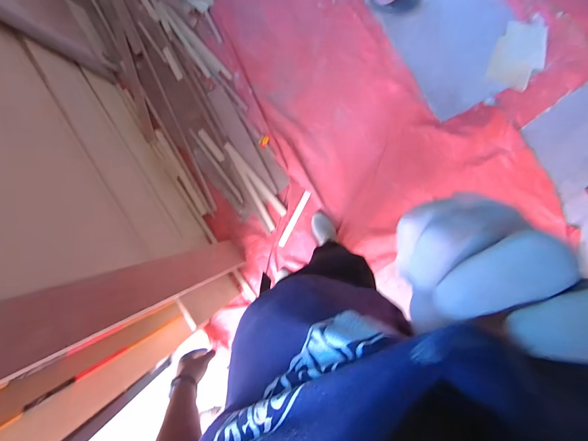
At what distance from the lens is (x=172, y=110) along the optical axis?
1.60 meters

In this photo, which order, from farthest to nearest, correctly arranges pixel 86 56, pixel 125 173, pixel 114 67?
pixel 114 67 > pixel 86 56 > pixel 125 173

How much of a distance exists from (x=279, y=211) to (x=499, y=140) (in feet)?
4.18

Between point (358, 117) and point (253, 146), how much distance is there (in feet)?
2.03

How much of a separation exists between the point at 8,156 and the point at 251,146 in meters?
0.98

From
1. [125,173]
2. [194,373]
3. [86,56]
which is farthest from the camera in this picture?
[86,56]

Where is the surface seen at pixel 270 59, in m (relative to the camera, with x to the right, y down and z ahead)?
(-0.140, -0.954, 1.646)

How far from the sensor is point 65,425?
677mm

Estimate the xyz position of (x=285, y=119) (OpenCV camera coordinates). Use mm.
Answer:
(-51, -586, 1603)

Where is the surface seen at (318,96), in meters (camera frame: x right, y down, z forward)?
(0.147, -0.732, 1.632)

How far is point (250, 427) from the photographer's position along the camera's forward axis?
8.26 inches

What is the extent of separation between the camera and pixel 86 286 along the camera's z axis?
2.275ft

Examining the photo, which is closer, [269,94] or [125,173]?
[125,173]

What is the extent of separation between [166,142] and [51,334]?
1.19 m

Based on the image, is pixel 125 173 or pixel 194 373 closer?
pixel 194 373

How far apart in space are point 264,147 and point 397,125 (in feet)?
2.52

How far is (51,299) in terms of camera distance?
2.021ft

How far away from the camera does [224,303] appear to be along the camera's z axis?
1355 mm

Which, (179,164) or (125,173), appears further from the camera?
(179,164)

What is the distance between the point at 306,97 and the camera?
1631 mm

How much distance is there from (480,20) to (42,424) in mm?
2325

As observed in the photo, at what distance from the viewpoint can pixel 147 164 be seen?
143.1 centimetres

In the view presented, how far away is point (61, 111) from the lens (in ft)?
3.74
